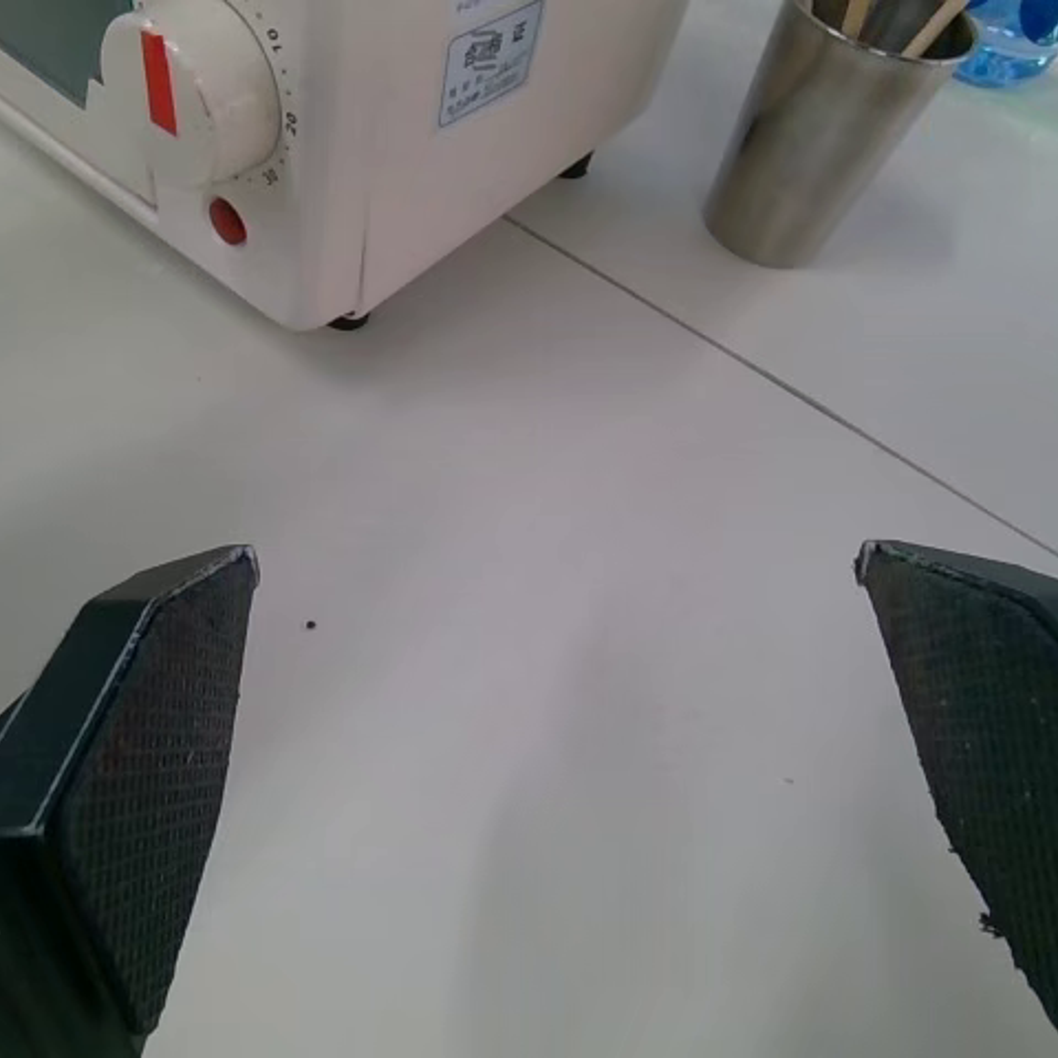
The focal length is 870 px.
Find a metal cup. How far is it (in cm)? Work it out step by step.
Position in the image: (832, 122)
Endpoints: (761, 60), (887, 157)
Size in the image = √((887 − 761)² + (157 − 60)²) = 159 px
Actual size ≈ 5.5 cm
Depth = focal length × actual size / size in the image = 870 × 5.5 / 159 = 30.1 cm
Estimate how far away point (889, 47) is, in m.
0.29
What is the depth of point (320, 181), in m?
0.20
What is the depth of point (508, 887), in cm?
18.6
